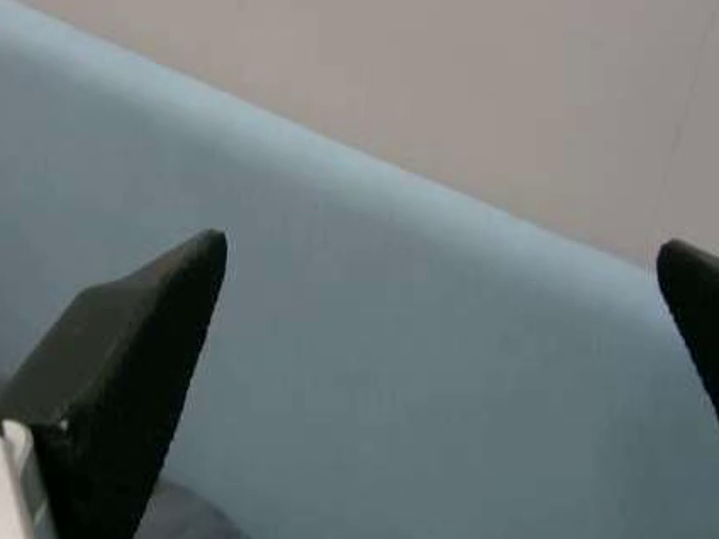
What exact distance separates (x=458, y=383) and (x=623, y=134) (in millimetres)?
307

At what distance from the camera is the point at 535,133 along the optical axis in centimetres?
68.1

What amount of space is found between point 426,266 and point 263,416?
0.247m

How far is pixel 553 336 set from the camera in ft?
1.874

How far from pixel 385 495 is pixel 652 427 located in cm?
29.7

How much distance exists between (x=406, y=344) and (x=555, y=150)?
0.877 ft

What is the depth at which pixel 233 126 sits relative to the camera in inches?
26.42

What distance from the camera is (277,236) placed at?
655 millimetres

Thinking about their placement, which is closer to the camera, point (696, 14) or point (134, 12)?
point (696, 14)

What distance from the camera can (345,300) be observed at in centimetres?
63.7

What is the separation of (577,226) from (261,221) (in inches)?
15.41

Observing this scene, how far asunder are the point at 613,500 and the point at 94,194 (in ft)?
2.229

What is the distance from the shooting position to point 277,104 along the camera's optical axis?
0.781m

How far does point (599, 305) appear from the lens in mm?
558

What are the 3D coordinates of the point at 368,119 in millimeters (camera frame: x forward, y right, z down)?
(744, 14, -152)

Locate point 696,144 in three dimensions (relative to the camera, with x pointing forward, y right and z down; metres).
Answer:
(0.625, 0.400, -0.111)

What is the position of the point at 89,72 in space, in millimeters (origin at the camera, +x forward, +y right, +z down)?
(723, -344, -190)

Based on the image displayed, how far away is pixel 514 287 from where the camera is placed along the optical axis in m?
0.580

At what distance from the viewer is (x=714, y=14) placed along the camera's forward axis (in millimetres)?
597
